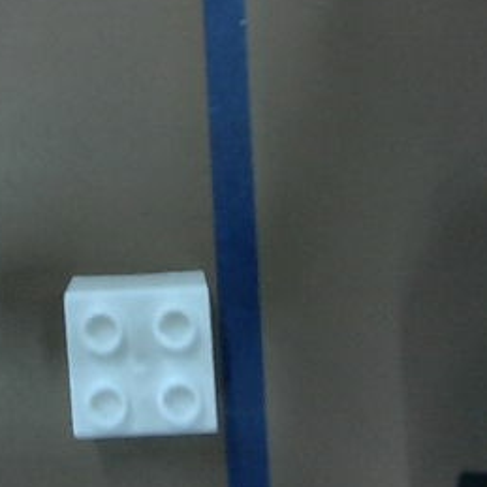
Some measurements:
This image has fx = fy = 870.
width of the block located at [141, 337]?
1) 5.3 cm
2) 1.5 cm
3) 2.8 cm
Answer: 3)
